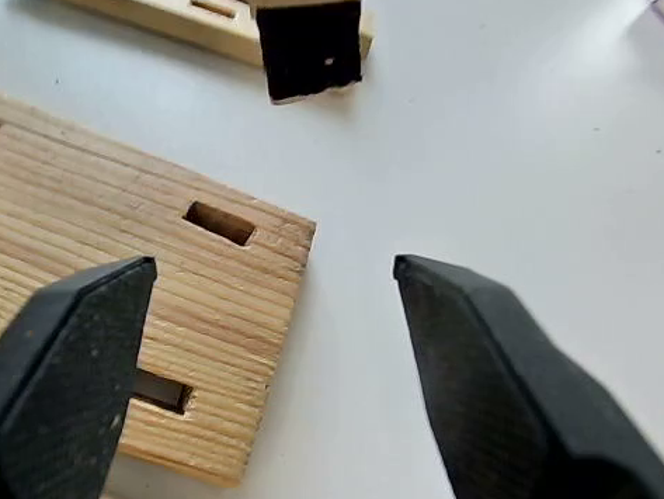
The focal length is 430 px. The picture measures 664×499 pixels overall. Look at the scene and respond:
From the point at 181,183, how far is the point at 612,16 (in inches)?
21.73

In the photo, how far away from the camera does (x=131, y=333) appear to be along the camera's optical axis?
0.087m

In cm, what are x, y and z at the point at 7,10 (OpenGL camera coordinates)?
(-19.4, 14.4, -23.5)

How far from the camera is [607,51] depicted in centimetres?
47.6

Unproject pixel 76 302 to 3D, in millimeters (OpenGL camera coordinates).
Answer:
(-41, -9, -65)

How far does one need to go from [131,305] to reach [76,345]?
24 millimetres

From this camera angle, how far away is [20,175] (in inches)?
6.81

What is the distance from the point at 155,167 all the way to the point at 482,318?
0.177m

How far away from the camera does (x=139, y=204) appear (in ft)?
0.617

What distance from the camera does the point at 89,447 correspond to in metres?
0.068

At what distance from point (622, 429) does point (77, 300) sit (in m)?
0.078

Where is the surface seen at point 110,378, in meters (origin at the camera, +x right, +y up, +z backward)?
(-0.041, -0.024, -0.076)

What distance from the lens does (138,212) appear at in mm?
186

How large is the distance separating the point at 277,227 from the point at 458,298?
145 mm

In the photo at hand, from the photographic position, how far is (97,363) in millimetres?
71

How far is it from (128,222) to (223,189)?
0.158ft

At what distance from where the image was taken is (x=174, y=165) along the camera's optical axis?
8.02 inches

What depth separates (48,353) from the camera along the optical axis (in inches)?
2.23
